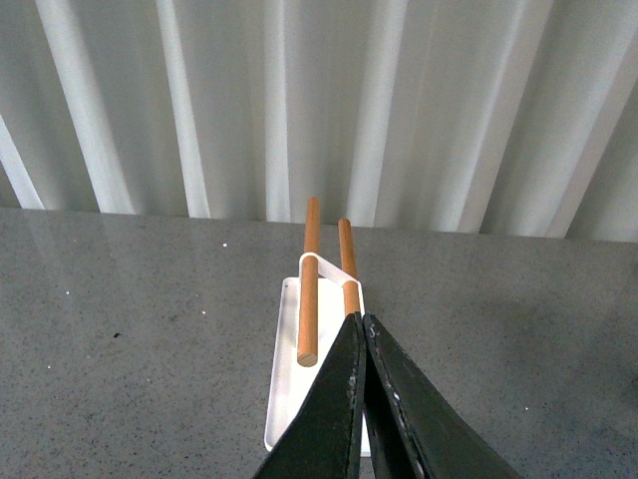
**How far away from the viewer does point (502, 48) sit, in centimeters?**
Somewhere near 54.5 centimetres.

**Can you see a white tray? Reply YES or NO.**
YES

